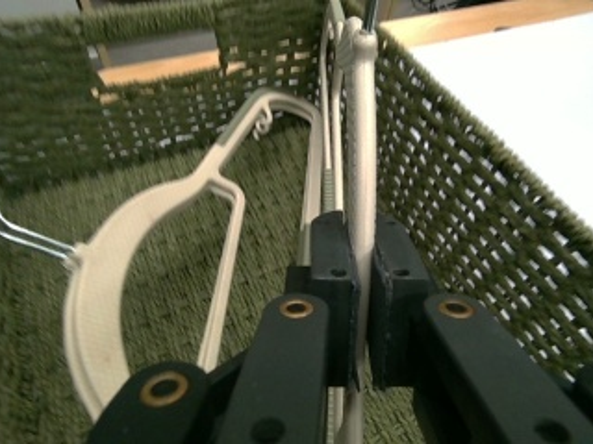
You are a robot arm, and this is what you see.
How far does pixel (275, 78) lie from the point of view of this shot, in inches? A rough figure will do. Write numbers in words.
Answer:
Thirteen inches
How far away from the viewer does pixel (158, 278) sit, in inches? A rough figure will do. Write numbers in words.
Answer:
Ten inches
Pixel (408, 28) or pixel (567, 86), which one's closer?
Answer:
Pixel (567, 86)
